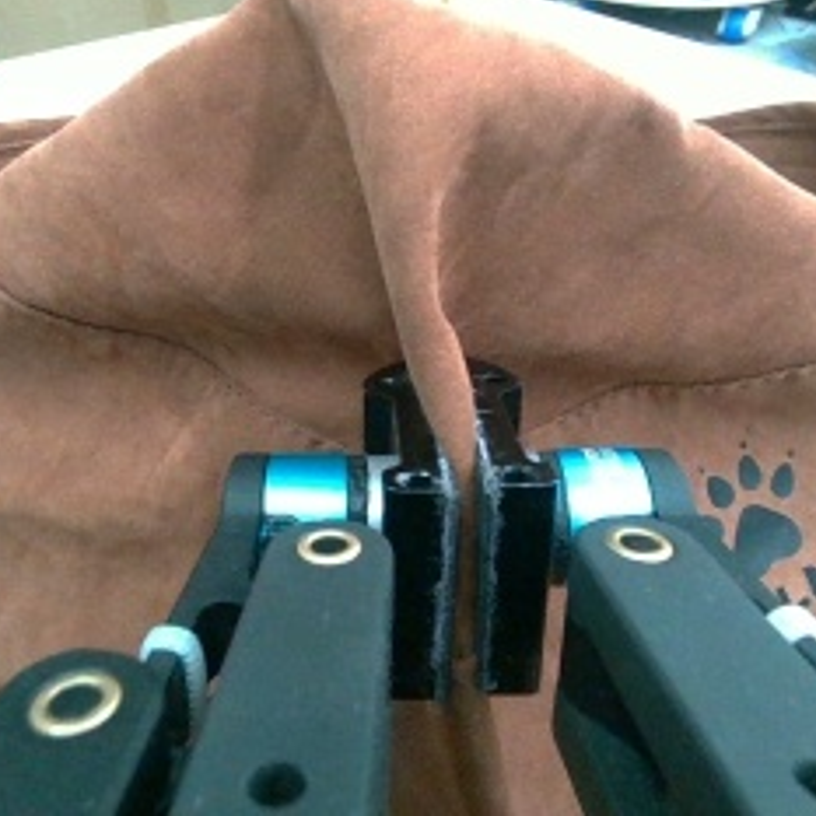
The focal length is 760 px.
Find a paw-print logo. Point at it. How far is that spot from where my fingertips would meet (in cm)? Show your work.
Where the fingertips would meet: pixel (417, 438), depth ≈ 11.2 cm
Paw-print logo: pixel (768, 544), depth ≈ 15.4 cm
Forward = object depth - fingertip depth = 15.4 - 11.2 = 4.2 cm
Right of the fingertips ≈ 7.5 cm
Down from the fingertips ≈ 2.4 cm
Distance = √(forward² + right² + down²) = √(4.2² + 7.5² + 2.4²) = 8.9 cm
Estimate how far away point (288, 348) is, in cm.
14.1
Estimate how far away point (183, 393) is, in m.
0.15
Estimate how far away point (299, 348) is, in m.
0.14
